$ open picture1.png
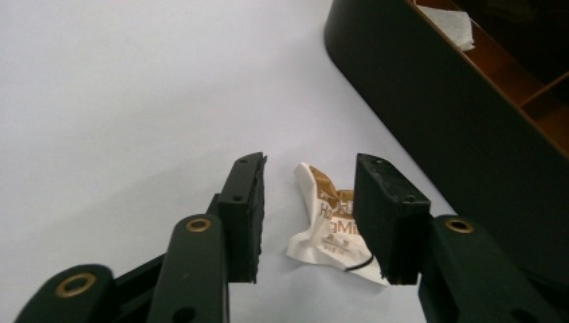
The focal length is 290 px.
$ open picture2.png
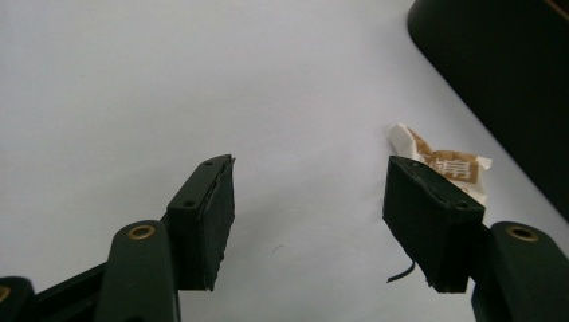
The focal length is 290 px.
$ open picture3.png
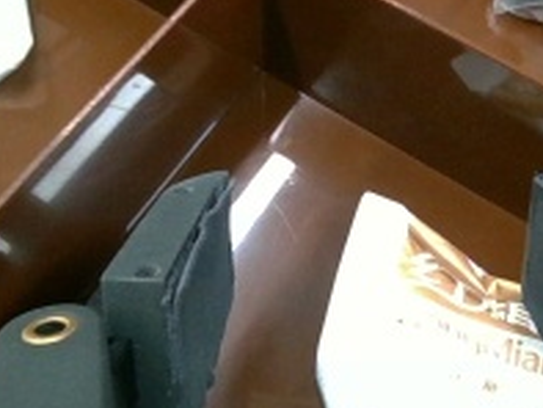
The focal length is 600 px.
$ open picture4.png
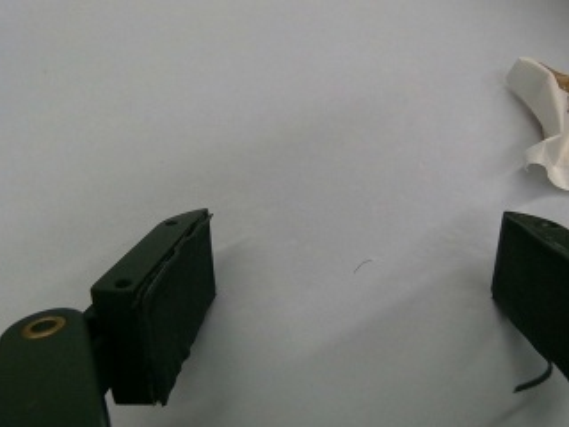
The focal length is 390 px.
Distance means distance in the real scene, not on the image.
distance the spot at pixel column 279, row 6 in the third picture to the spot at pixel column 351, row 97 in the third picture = 0.029 m
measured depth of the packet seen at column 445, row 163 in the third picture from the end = 0.146 m
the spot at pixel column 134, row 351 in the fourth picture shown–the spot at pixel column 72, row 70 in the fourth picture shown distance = 0.124 m
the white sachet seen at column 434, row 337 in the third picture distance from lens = 0.132 m
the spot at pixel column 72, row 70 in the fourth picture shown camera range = 0.148 m
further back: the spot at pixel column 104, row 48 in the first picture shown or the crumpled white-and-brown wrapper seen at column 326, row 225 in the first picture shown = the spot at pixel column 104, row 48 in the first picture shown
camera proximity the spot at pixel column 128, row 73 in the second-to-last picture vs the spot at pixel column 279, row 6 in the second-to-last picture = the spot at pixel column 128, row 73 in the second-to-last picture
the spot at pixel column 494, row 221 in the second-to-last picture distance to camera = 0.149 m
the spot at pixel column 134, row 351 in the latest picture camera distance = 0.065 m
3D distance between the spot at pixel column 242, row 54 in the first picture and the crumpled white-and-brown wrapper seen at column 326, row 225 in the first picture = 0.116 m
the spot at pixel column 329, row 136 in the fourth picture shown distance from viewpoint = 0.126 m
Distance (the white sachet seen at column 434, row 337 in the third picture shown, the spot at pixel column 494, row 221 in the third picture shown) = 0.037 m
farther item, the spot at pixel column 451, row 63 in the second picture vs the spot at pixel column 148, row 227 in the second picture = the spot at pixel column 451, row 63 in the second picture
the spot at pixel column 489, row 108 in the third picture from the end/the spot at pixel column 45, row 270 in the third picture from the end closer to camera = the spot at pixel column 45, row 270 in the third picture from the end
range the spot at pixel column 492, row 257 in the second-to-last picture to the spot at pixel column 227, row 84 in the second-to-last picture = 0.079 m
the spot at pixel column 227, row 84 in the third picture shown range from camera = 0.148 m
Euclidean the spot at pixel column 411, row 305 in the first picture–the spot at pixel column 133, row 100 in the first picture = 0.174 m
